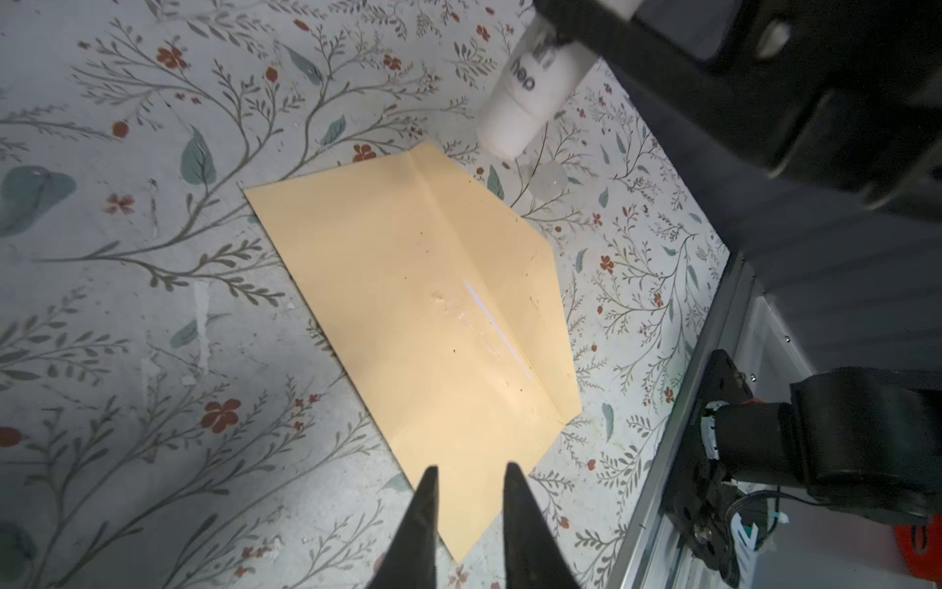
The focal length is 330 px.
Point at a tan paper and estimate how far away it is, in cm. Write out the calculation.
Location: (423, 273)
Opposite edges: (363, 162), (536, 462)
Size in the image = sqrt((536 - 363)^2 + (462 - 162)^2) = 346 px
Actual size: about 21.8 cm
Depth = focal length * actual size / size in the image = 330 * 21.8 / 346 = 20.8 cm
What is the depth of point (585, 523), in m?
0.23
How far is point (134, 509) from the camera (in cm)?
12.7
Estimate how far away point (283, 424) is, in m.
0.16
